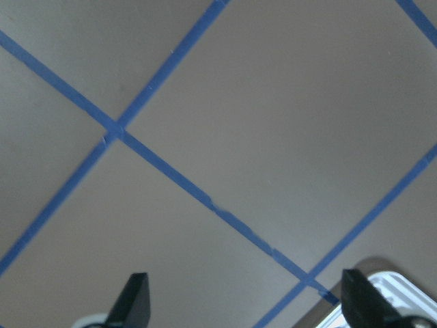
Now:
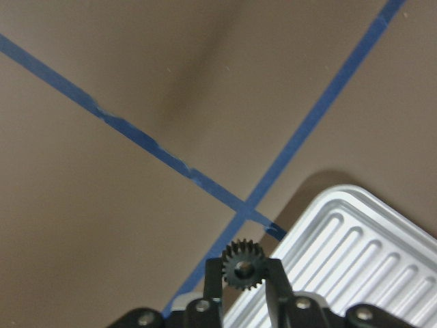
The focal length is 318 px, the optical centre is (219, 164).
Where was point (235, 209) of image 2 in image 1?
[299, 278]
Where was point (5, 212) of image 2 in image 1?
[130, 273]
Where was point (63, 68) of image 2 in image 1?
[193, 176]
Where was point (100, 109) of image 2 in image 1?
[214, 205]
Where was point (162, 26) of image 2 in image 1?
[268, 153]
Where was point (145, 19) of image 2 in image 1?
[256, 148]
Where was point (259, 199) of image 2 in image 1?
[318, 272]
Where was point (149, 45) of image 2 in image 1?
[256, 165]
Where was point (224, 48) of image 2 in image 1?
[309, 170]
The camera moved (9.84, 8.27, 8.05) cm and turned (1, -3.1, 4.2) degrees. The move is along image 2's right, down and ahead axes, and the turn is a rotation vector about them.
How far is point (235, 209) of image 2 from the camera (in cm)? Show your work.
Same point in image 1: (299, 278)
Lens distortion: small
Corrected for the turn = (299, 278) rotated by (-1, 3.1, -4.2) degrees = (327, 279)
Disparity in x = 327 - 235 = 92 px
Pixels from centre = 327 - 219 = 108 px
Depth = (focal length × move right - pixels from centre × move ahead) / disparity = (318 × 9.84 - 108 × 8.05) / 92 = (3129.12 - 869.4) / 92 = 2259.72 / 92 = 24.6 cm
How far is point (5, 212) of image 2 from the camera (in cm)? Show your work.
Same point in image 1: (130, 273)
Lens distortion: small
Corrected for the turn = (130, 273) rotated by (-1, 3.1, -4.2) degrees = (156, 283)
Disparity in x = 156 - 5 = 151 px
Pixels from centre = 156 - 219 = -63 px
Depth = (focal length × move right - pixels from centre × move ahead) / disparity = (318 × 9.84 - (-63) × 8.05) / 151 = (3129.12 - (-507.15)) / 151 = 3636.27 / 151 = 24.1 cm
